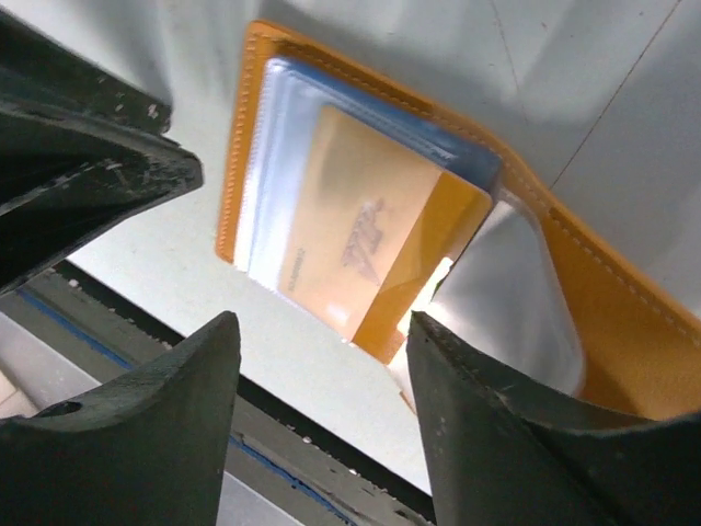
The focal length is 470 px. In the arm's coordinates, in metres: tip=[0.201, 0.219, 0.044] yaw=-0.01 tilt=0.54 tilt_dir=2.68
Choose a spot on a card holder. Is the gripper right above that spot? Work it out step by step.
Card holder: at (664, 369)
Spot straight below the gripper: (352, 281)
Offset right in the image ≈ 0.094 m
Offset up in the image ≈ 0.003 m
Image right, in the arm's axes = (cos(yaw), sin(yaw)) = (cos(-0.01), sin(-0.01)) = (1.000, -0.010)
Image up, in the arm's axes = (-sin(yaw), cos(yaw)) = (0.010, 1.000)
Move = offset right × image right + offset up × image up = 0.094 × (1.000, -0.010) + 0.003 × (0.010, 1.000) = (0.094, 0.002) m
Goal = tip + move = (0.201, 0.219) + (0.094, 0.002) = (0.295, 0.221) m
Length of the move = √(0.094² + 0.002²) = 0.094 m
Lined up (within 0.02 m)? 0.094 ≥ 0.02, so no
